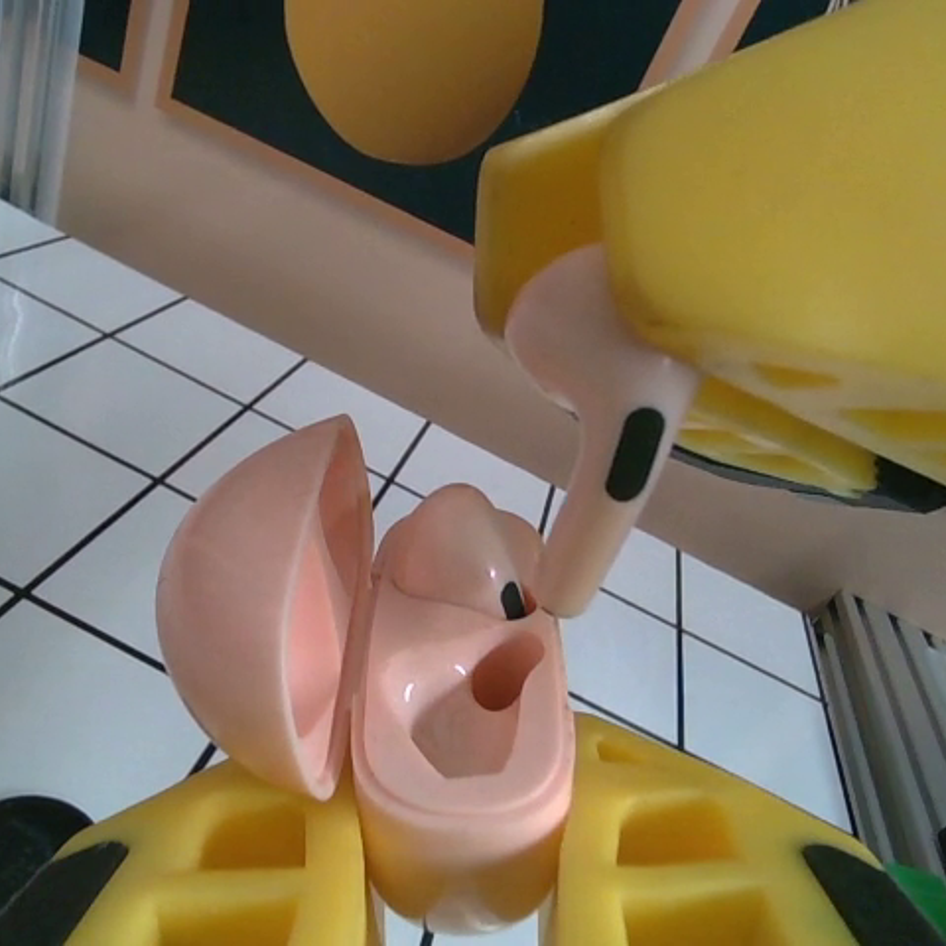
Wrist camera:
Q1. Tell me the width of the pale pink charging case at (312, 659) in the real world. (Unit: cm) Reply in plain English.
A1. The breadth of the pale pink charging case at (312, 659) is about 4.5 cm.

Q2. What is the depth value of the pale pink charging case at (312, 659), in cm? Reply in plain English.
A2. The pale pink charging case at (312, 659) is at a depth of 7.1 cm.

